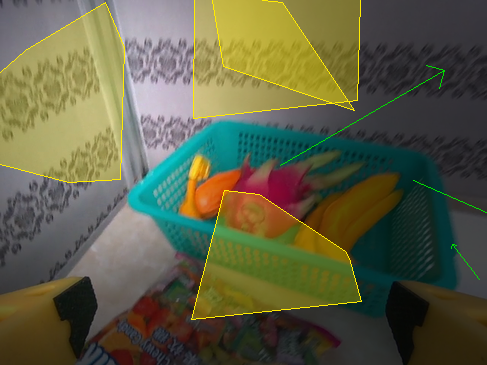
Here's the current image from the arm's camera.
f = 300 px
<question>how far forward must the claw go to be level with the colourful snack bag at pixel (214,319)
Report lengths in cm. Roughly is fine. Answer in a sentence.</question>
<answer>I'd say 13 centimeters.</answer>
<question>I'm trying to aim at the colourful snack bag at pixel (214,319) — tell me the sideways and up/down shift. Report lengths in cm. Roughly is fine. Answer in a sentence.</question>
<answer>You'd go 3 centimeters left and 17 centimeters down.</answer>
